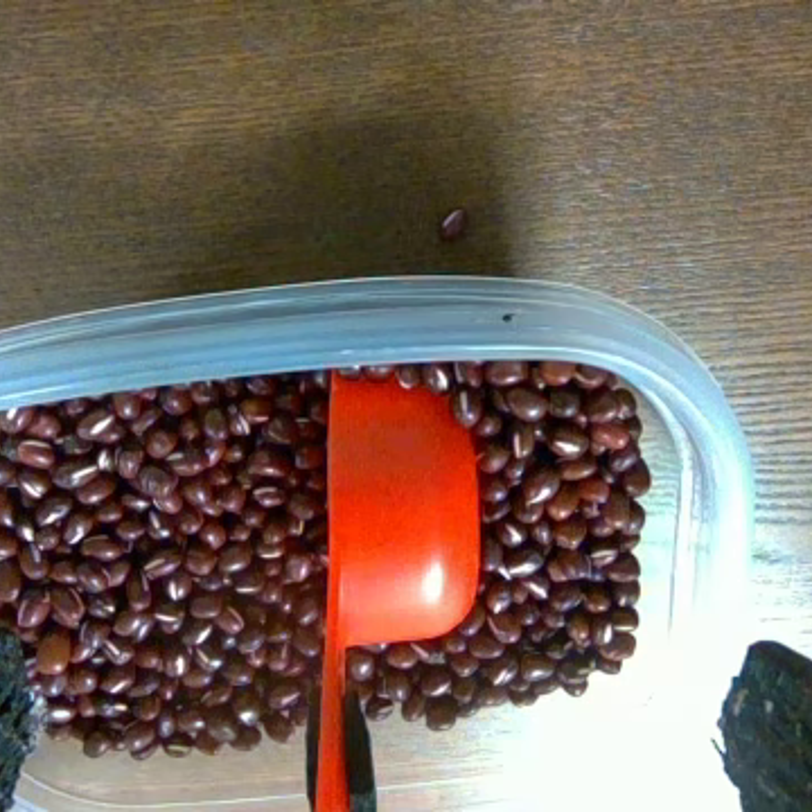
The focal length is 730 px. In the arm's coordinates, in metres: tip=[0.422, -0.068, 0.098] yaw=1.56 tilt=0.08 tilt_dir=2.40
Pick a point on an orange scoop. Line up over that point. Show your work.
Orange scoop: pixel (402, 449)
Where the gripper would land: (376, 512)
Offset right in the picture ≈ 0.005 m
Offset up in the picture ≈ 0.009 m
Picture right, in the arm's axes = (cos(yaw), sin(yaw)) = (cos(1.56), sin(1.56)) = (0.011, 1.000)
Picture up, in the arm's axes = (-sin(yaw), cos(yaw)) = (-1.000, 0.011)
Move = offset right · picture right + offset up · picture up = 0.005 · (0.011, 1.000) + 0.009 · (-1.000, 0.011) = (-0.009, 0.005) m
New position = tip + move = (0.422, -0.068) + (-0.009, 0.005) = (0.413, -0.063) m
Length of the move = √((-0.009)² + 0.005²) = 0.010 m
Already lined up (within 0.02 m)? 0.010 < 0.02, so yes
